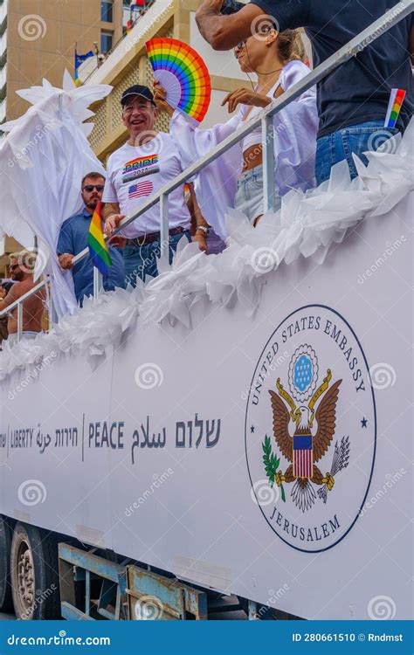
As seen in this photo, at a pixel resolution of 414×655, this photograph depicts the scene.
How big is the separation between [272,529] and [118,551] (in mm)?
1835

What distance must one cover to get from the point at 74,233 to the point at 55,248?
19 cm

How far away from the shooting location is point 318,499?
3.04 m

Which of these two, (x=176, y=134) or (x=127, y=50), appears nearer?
(x=176, y=134)

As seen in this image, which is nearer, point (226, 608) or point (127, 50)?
point (226, 608)

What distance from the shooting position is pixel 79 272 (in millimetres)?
6531

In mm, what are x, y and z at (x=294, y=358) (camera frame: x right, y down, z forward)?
(315, 111, 3240)

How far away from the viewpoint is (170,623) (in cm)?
392

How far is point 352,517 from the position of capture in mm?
2861

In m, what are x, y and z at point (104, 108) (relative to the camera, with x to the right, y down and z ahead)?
(-2.26, -4.82, 19.91)

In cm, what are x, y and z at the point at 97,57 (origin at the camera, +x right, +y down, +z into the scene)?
(-281, -693, 2316)

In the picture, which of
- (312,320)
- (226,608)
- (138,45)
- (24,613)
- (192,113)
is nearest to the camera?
(312,320)

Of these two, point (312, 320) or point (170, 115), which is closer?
point (312, 320)

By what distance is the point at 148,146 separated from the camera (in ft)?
19.3

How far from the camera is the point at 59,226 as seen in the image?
712 cm

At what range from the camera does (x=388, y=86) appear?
3518 mm

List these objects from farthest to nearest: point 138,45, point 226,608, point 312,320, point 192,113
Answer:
point 138,45, point 192,113, point 226,608, point 312,320

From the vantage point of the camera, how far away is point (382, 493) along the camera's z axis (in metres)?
2.73

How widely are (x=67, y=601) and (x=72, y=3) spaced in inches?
1596

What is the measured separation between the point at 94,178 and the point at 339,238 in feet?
14.1

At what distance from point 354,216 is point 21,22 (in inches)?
1689

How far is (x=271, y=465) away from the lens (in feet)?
11.1

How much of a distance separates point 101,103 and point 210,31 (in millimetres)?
16810
